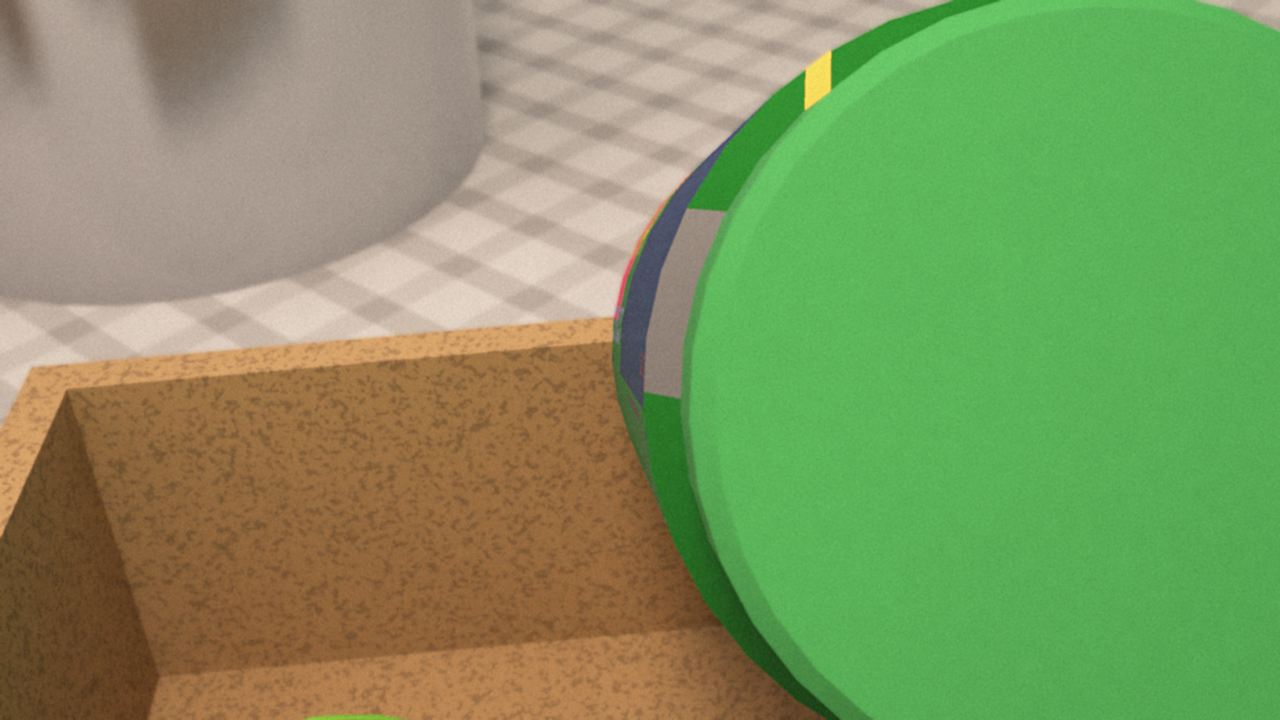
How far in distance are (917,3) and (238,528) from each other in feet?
1.350

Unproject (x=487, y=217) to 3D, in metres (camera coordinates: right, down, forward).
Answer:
(-0.048, -0.045, 0.486)

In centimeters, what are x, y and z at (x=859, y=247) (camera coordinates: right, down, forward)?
(1.9, -1.0, 13.3)

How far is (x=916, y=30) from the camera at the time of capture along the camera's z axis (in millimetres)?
151

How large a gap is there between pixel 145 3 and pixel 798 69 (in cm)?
25.1

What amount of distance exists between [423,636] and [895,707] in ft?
0.638

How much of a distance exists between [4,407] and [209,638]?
136mm

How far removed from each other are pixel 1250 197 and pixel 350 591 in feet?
0.705

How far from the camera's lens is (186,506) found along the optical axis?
0.294 metres

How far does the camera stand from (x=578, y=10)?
0.636m

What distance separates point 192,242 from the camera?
44.5 cm

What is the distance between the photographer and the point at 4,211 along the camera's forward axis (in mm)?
441

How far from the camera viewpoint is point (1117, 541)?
136 mm

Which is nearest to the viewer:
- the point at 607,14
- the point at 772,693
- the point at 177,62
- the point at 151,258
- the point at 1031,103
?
the point at 1031,103

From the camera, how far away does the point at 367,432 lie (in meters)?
0.288

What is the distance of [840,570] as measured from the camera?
0.135 meters

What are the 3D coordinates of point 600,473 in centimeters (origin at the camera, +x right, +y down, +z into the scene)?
(-0.8, 2.2, 29.6)

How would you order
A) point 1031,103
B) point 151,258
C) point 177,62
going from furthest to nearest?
point 151,258 > point 177,62 > point 1031,103

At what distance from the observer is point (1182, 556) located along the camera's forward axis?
0.136m

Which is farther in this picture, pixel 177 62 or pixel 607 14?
pixel 607 14

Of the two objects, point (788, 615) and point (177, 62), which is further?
point (177, 62)

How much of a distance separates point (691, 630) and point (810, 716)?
1.33 inches

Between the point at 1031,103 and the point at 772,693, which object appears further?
the point at 772,693
